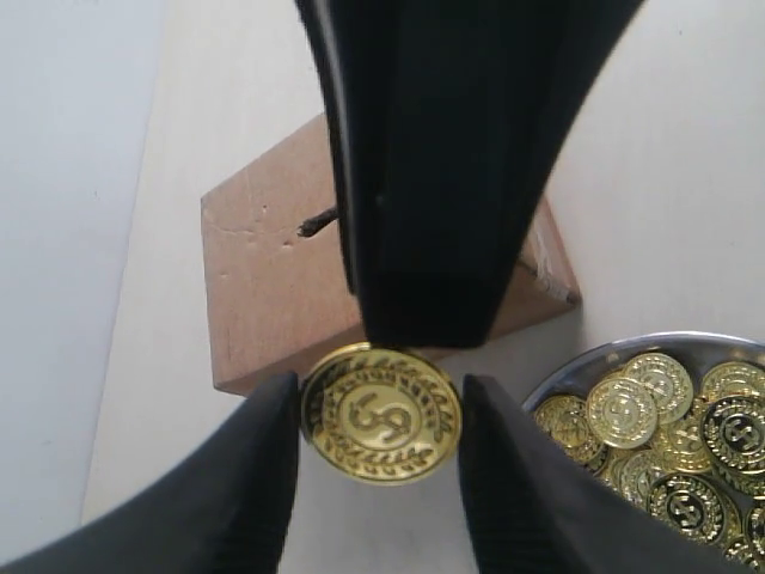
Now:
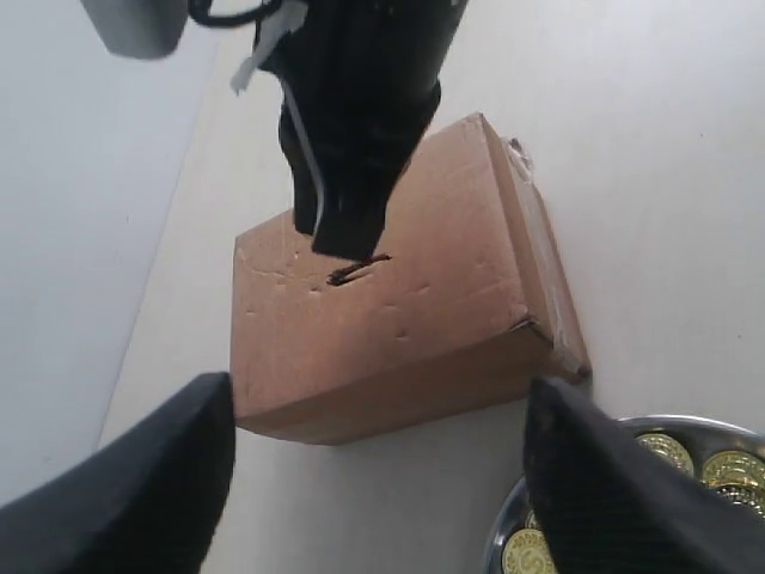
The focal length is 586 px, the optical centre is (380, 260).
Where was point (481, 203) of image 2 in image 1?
hidden
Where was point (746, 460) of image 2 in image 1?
[746, 371]
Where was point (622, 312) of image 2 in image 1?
[609, 233]
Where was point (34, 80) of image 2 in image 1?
out of view
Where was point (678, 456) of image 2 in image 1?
[675, 373]
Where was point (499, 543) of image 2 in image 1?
hidden
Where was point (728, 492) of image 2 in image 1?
[729, 404]
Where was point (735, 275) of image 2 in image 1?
[724, 180]
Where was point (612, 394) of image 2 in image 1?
[603, 318]
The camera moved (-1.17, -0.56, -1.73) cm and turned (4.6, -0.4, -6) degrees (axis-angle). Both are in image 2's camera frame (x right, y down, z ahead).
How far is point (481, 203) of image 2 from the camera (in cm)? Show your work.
In image 1: hidden, so can't triangulate
Estimated depth ≈ 30.5 cm
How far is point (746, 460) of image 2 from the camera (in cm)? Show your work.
In image 1: (746, 371)
Lens distortion: small
Corrected for the turn = (746, 371) rotated by (-4.6, 0.4, 6) degrees = (743, 460)
Disparity in x = 743 - 746 = -3 px, too small to triangulate
Estimated depth ≈ 27.7 cm
